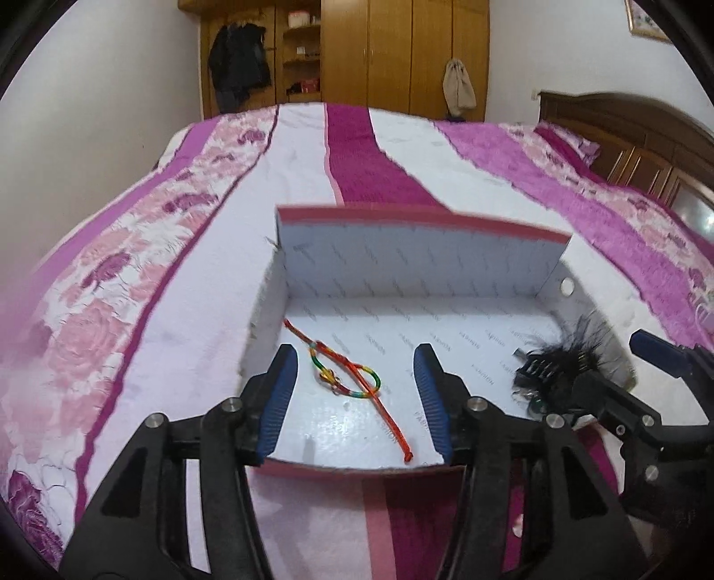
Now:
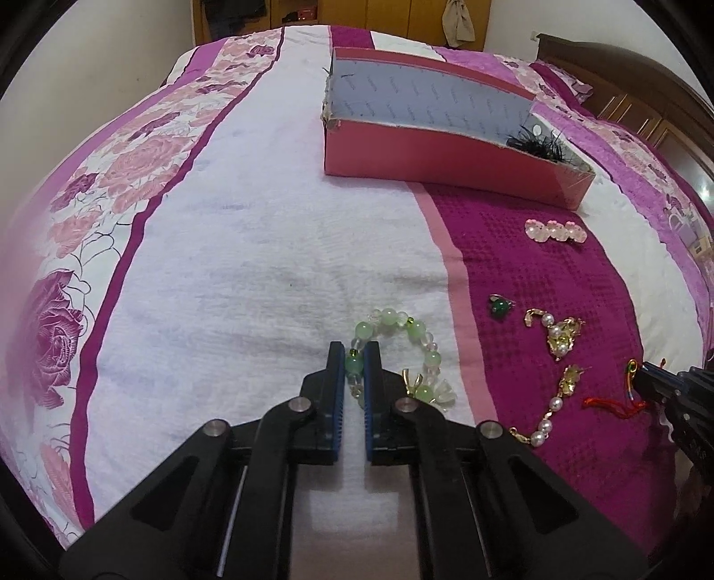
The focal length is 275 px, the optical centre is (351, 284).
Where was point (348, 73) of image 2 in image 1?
[304, 243]
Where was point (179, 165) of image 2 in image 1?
[110, 382]
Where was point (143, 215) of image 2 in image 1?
[82, 459]
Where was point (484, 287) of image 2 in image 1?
out of view
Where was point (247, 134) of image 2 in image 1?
[179, 342]
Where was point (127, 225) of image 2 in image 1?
[72, 465]
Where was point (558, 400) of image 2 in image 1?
out of view
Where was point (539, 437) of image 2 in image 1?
out of view
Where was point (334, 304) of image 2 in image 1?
out of view
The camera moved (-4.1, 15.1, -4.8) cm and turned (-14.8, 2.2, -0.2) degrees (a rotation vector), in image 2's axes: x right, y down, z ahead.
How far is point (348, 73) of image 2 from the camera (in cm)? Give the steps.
Match in image 1: (304, 243)
Lens distortion: too large to triangulate
Estimated depth: about 24.0 cm
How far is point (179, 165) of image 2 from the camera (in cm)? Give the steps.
Match in image 1: (110, 382)
Lens distortion: too large to triangulate
Estimated depth: about 20.2 cm
